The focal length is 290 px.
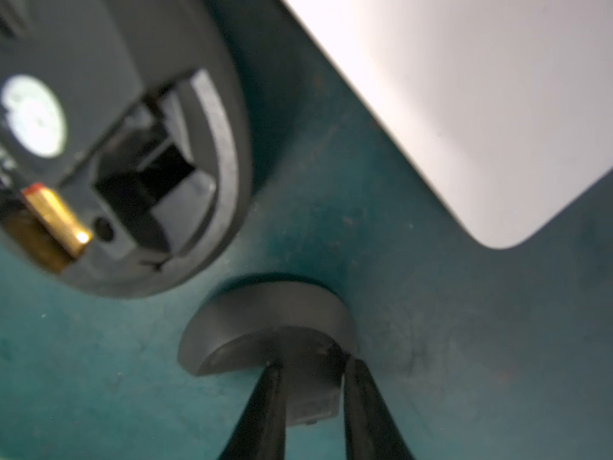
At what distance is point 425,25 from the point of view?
62 millimetres

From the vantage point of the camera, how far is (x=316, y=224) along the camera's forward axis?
8.4cm

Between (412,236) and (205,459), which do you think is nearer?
(412,236)

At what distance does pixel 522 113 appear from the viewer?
69 millimetres

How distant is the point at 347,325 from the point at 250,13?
0.272 feet

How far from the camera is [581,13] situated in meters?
0.061

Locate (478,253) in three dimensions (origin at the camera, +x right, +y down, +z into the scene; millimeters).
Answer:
(53, 6, 89)

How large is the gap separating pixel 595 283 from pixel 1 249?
0.603 feet

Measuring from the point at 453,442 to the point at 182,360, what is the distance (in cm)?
10.8

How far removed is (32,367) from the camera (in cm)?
9.8

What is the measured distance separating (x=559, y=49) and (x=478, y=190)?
0.110 ft

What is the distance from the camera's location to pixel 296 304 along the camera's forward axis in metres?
0.084

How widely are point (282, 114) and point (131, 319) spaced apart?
7.6 centimetres

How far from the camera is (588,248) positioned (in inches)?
3.53

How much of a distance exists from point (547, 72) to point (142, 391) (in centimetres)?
14.8

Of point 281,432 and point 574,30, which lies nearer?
point 574,30

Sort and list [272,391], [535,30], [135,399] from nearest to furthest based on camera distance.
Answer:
[535,30]
[272,391]
[135,399]

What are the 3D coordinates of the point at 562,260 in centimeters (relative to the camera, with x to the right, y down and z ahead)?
(8.1, 0.9, 9.1)

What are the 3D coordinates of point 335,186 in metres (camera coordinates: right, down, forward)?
(0.008, -0.012, 0.080)

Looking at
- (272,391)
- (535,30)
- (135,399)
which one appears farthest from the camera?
(135,399)

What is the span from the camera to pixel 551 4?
6.0 centimetres

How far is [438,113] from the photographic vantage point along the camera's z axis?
2.70 inches

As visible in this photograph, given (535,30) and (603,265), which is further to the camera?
(603,265)
